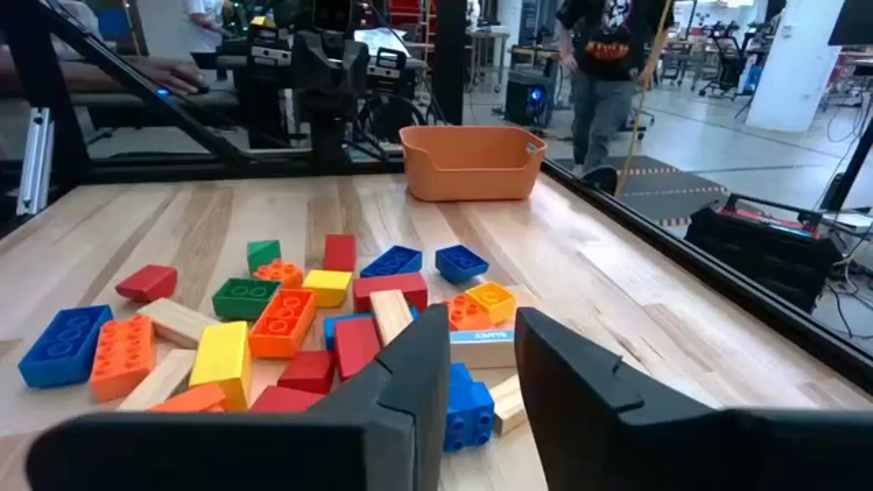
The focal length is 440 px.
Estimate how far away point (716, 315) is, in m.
0.405
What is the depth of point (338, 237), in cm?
45.5
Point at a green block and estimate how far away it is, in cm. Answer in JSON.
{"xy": [240, 299], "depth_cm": 35.6}
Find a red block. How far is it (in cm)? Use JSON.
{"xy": [150, 285], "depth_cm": 37.2}
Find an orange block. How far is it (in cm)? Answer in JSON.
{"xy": [126, 341], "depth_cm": 30.7}
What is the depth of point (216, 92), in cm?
97.4
